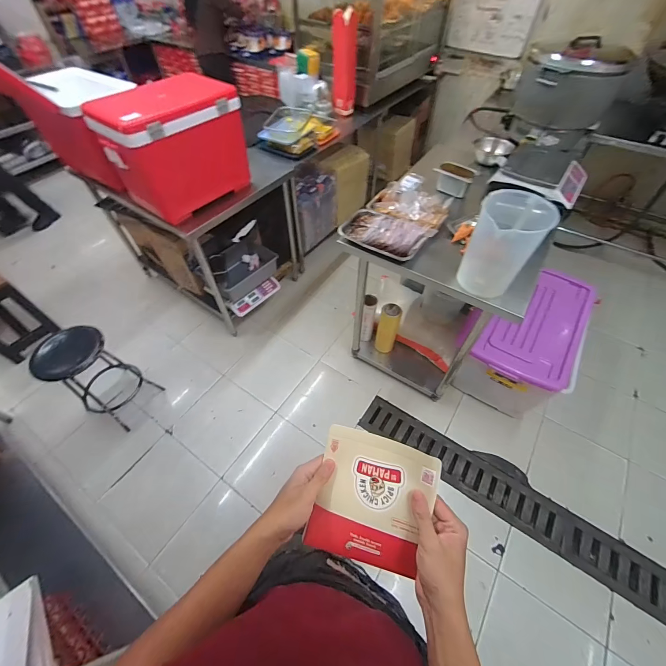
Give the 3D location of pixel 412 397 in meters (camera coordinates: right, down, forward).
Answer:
(0.434, 0.352, 1.689)

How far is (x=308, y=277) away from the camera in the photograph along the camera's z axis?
2.238m

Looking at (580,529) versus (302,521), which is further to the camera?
(580,529)

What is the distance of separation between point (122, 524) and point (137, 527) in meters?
0.065

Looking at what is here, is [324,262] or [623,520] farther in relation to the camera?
[324,262]

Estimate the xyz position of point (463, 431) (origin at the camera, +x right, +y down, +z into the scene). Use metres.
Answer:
(0.684, 0.516, 1.619)

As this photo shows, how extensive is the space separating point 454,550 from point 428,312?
1.415m

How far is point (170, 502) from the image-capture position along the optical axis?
1.460m

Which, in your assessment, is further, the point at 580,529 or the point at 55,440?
the point at 55,440

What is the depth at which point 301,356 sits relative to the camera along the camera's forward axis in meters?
1.840

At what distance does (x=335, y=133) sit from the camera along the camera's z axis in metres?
1.861

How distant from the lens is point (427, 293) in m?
1.658

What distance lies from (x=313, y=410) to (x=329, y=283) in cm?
93.4

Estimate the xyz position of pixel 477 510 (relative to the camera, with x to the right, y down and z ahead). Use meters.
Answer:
(0.627, 0.775, 1.348)

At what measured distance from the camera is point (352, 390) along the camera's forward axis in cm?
173.6

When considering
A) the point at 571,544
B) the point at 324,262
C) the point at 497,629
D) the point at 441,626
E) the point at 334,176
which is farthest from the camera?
the point at 324,262

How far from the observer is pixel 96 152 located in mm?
1348

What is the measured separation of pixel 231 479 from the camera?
148.4 cm

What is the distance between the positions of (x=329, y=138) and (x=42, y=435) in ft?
7.272

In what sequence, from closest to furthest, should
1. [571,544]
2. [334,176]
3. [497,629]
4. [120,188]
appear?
[497,629]
[571,544]
[120,188]
[334,176]

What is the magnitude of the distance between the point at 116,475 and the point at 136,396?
373 millimetres

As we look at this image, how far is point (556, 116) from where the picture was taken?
5.056ft

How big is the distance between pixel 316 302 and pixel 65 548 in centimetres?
165.1
